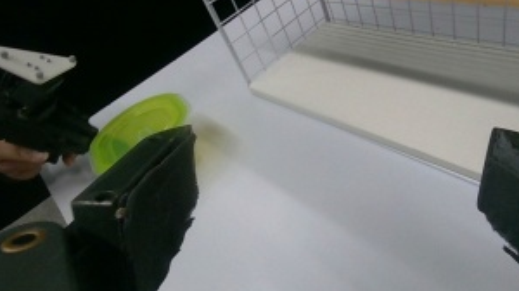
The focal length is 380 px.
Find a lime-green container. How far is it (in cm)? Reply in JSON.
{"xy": [137, 127], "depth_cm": 41.9}
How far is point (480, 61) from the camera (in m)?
0.358
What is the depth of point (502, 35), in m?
0.395
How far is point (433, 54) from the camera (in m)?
0.389
